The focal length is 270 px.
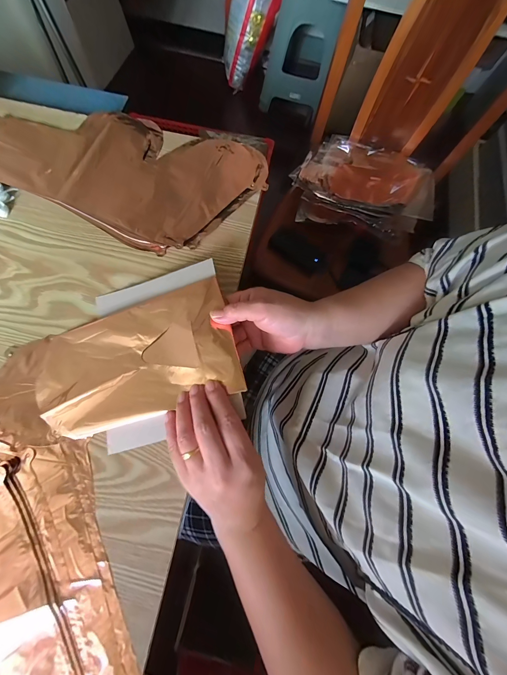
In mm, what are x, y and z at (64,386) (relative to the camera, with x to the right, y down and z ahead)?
(-224, 56, 305)

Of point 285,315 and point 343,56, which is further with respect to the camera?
point 343,56

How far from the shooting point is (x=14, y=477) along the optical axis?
281 millimetres

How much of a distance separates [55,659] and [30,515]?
0.12 m

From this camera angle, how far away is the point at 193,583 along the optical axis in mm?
679

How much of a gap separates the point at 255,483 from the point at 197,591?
0.65 metres

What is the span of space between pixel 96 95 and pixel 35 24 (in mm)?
686

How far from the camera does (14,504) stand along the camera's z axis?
0.27 m

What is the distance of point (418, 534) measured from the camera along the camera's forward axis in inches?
7.90

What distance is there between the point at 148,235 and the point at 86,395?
225 millimetres

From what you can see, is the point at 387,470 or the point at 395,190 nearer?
the point at 387,470

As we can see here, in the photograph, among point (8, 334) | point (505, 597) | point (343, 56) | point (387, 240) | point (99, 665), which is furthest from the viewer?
point (343, 56)

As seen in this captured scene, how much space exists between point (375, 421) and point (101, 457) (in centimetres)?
28.6

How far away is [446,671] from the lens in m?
0.18

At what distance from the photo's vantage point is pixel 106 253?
0.36 metres

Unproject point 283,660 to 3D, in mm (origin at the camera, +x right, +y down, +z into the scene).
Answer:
(23, 263, 243)

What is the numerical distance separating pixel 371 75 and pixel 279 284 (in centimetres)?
122.0

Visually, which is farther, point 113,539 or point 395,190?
point 395,190

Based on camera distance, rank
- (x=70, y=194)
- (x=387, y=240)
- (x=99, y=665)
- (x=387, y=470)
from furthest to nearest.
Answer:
(x=387, y=240), (x=70, y=194), (x=99, y=665), (x=387, y=470)

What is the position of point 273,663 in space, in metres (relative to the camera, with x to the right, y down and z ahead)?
(0.014, 0.269, 0.246)

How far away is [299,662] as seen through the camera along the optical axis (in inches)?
9.46

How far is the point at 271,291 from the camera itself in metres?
0.31

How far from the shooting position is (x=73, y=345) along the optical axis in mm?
316
